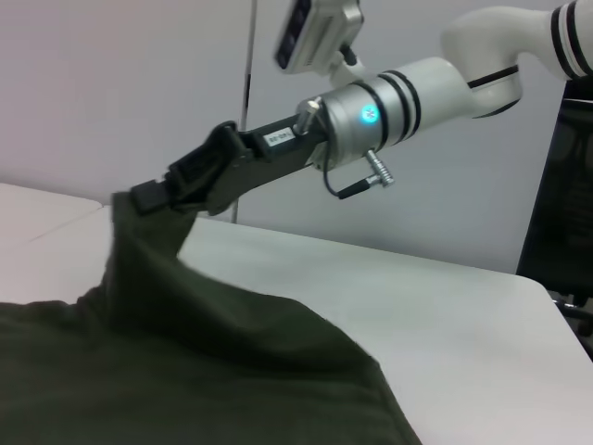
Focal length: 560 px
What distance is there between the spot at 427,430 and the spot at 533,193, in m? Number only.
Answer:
0.422
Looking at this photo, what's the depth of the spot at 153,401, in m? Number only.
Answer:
0.374
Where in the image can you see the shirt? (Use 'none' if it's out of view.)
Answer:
186,372
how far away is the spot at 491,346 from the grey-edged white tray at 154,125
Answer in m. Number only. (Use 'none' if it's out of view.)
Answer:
none
